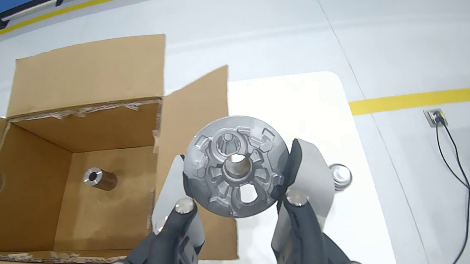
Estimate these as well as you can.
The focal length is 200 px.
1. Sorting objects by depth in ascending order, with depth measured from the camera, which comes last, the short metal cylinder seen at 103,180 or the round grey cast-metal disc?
the short metal cylinder
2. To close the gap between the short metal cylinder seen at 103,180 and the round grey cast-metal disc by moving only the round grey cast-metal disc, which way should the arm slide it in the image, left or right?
left
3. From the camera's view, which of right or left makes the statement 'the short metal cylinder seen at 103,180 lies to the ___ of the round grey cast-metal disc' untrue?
right
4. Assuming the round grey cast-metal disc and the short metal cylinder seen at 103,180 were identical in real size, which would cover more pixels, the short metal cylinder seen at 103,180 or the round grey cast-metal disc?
the round grey cast-metal disc
